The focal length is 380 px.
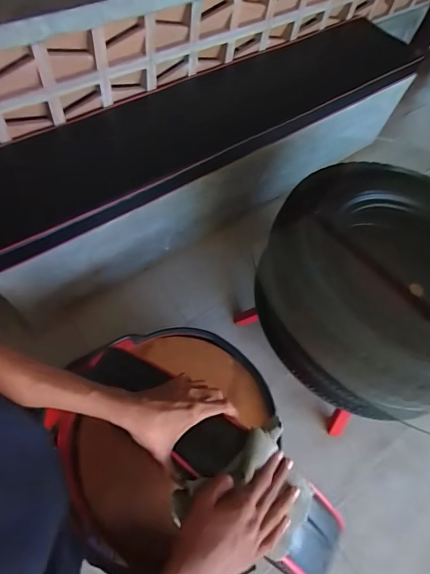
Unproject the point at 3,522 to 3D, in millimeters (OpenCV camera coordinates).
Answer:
(-177, 191, 337)

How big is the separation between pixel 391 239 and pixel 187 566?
116.3cm

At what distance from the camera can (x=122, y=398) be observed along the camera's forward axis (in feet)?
1.73

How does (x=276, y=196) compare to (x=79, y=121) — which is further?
(x=276, y=196)

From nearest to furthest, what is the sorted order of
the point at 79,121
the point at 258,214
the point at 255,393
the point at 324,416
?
the point at 255,393 < the point at 79,121 < the point at 324,416 < the point at 258,214

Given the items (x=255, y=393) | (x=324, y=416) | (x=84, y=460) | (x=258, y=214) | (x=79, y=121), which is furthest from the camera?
(x=258, y=214)

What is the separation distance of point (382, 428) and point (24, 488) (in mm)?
1408

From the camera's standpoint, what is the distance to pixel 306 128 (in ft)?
5.19

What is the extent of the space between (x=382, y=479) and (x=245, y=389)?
67.2cm

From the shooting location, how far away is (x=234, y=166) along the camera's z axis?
58.89 inches

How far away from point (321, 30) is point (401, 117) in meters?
0.83

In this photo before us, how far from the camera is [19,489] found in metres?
0.38

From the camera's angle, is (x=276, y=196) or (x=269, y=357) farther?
(x=276, y=196)

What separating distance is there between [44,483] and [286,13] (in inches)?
73.47

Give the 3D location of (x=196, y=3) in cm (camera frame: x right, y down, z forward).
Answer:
(-6.5, -100.6, 118.6)

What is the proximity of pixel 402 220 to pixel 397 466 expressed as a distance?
877 millimetres

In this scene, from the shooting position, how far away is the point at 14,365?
0.47 m

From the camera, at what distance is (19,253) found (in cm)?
112.3

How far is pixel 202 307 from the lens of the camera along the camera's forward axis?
1.67 meters

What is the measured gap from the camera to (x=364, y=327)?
0.99 meters

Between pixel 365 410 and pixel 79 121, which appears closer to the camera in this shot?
pixel 365 410

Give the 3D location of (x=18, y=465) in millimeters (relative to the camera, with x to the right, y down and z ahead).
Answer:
(-193, 169, 388)

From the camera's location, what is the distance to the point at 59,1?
37.21 inches
